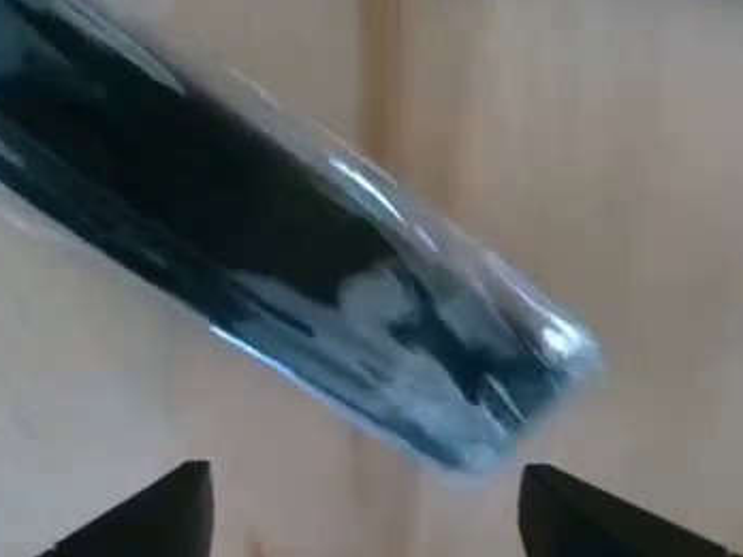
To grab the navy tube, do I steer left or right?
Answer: Left
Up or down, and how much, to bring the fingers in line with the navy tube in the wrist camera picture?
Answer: 3.6 cm up
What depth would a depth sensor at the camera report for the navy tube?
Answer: 10.8 cm
